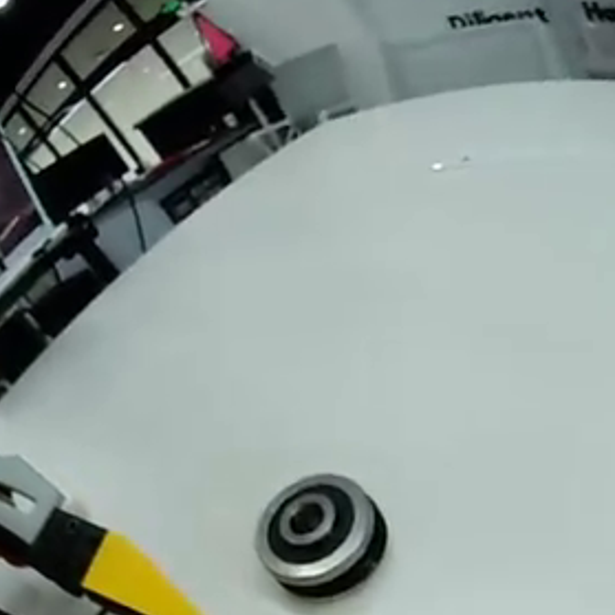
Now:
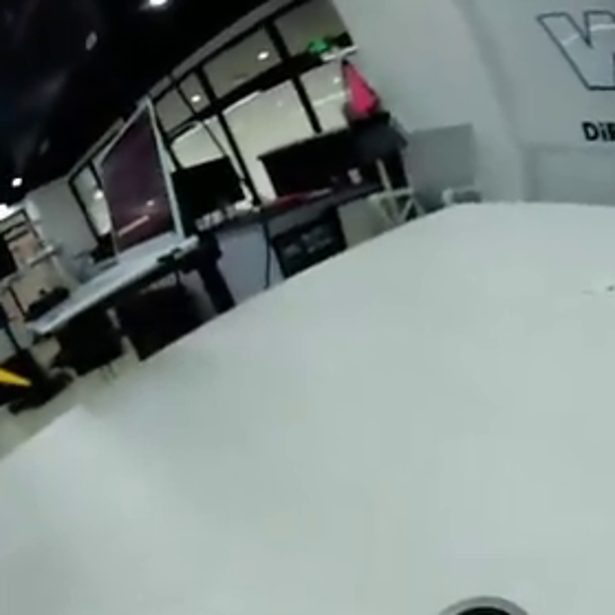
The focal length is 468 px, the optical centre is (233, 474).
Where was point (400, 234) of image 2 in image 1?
[266, 166]
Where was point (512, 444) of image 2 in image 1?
[354, 329]
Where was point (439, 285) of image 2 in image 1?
[296, 203]
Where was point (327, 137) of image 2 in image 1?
[196, 91]
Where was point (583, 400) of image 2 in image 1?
[428, 269]
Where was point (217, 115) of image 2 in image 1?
[85, 97]
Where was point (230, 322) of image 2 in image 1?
[114, 293]
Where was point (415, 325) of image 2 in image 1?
[270, 246]
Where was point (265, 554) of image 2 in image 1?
[138, 492]
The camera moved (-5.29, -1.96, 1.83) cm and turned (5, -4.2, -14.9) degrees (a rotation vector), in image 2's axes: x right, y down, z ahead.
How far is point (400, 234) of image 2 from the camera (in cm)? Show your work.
In image 1: (266, 166)
Lens distortion: too large to triangulate
Depth ≈ 70.1 cm
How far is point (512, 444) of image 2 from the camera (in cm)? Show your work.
In image 1: (354, 329)
Lens distortion: too large to triangulate
Depth ≈ 22.3 cm
